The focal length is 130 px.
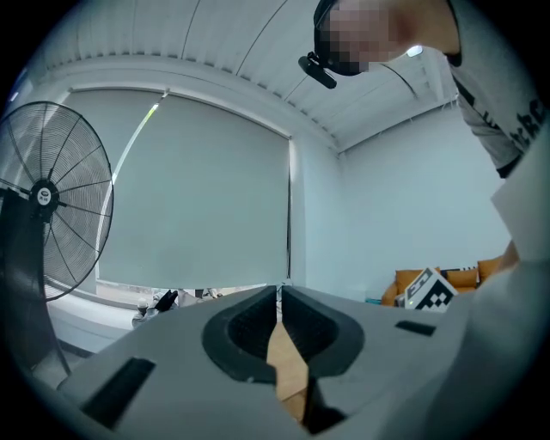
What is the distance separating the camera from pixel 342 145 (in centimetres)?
201.0

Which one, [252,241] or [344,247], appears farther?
[344,247]

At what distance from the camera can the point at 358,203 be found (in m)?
1.829

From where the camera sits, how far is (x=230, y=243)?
3.626 ft

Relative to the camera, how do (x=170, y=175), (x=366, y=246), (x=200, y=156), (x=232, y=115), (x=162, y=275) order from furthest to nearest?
(x=366, y=246), (x=232, y=115), (x=200, y=156), (x=170, y=175), (x=162, y=275)

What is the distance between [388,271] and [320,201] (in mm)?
1351

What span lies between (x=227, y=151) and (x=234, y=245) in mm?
952

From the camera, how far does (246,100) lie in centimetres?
122.2

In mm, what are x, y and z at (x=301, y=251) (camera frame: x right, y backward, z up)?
(273, -1316, -330)

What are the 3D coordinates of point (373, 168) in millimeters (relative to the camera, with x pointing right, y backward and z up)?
(1554, -1678, 810)

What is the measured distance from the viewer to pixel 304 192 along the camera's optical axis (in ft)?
4.616

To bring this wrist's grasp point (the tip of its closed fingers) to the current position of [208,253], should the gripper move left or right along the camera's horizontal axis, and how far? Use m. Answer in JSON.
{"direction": "left", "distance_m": 0.560}

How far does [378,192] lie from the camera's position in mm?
1602

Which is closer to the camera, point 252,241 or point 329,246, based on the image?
point 252,241

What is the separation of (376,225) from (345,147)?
1.460 meters

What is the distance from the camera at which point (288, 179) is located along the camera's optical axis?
5.345 ft

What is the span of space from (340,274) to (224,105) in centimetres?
261.3

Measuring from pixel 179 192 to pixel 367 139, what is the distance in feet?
9.184

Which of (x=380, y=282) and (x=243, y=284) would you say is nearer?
(x=243, y=284)

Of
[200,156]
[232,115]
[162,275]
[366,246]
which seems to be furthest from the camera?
[366,246]

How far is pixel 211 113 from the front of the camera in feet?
3.754

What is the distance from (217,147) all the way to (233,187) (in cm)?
46.8

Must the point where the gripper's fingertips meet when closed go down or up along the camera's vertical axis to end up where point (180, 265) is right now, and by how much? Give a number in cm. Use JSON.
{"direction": "down", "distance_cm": 30.3}

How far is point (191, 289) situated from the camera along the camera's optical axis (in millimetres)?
847

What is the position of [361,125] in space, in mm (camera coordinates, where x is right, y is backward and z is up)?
(1433, -1622, 1582)

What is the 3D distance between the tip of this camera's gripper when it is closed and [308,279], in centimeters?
128.2

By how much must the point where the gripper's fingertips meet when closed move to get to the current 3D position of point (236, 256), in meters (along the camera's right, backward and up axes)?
(-0.353, -1.006, -0.277)
